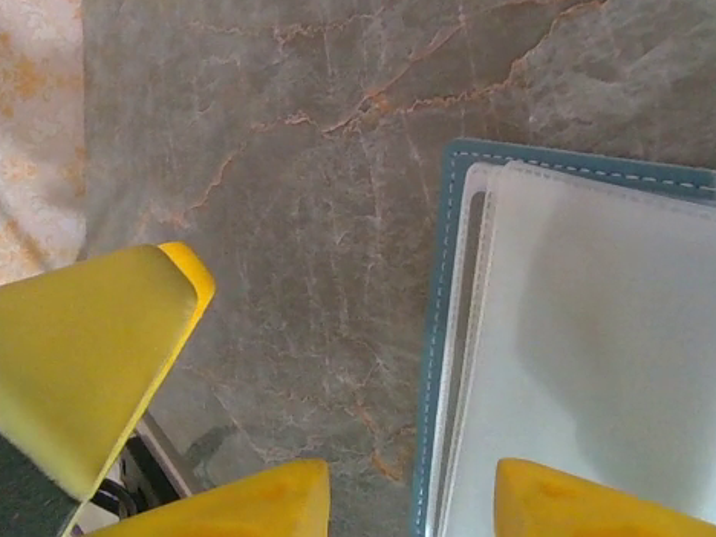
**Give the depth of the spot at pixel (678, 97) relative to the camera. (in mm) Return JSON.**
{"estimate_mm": 94}

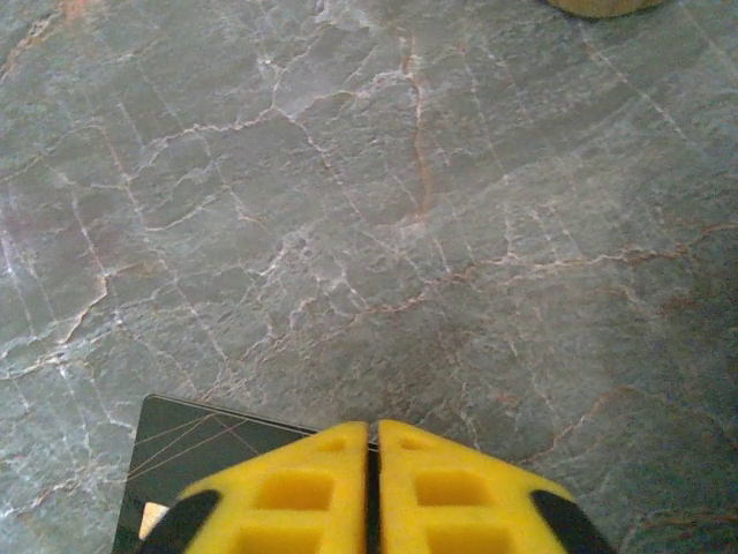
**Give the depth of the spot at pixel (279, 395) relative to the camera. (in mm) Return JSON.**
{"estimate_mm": 101}

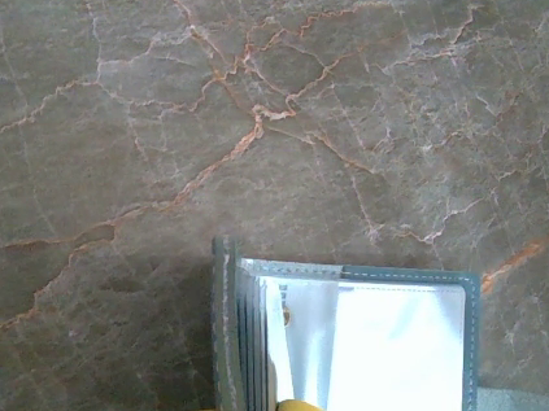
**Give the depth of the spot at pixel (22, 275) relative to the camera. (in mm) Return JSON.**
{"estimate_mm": 115}

